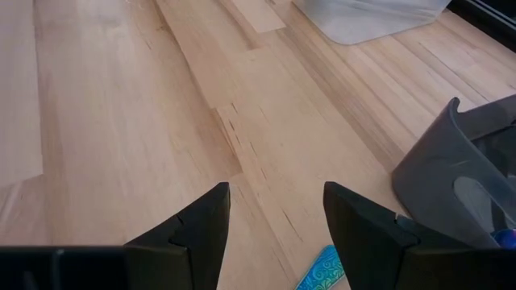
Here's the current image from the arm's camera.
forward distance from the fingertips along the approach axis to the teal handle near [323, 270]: 4.0 centimetres
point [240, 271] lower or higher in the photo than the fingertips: lower
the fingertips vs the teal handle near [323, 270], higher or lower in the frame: higher
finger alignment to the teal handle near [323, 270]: right 3.5 centimetres; down 8.5 centimetres
